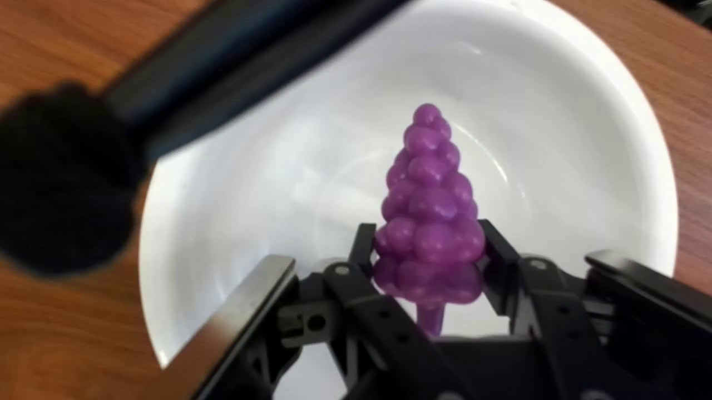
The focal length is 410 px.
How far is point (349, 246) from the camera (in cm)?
21.5
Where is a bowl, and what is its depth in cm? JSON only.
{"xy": [270, 189], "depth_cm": 19.7}
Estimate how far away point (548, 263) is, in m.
0.13
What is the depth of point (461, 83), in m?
0.18
